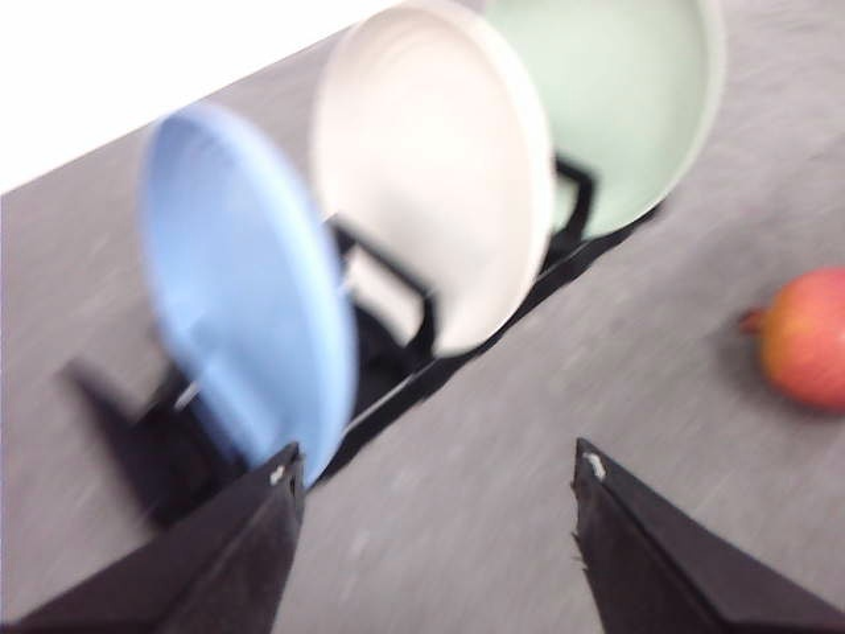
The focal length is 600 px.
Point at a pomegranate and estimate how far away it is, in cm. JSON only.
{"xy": [799, 329], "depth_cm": 33.5}
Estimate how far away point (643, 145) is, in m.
0.413
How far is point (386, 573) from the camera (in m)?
0.326
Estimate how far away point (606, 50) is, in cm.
41.9
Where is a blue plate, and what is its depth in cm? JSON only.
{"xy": [254, 309], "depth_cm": 35.8}
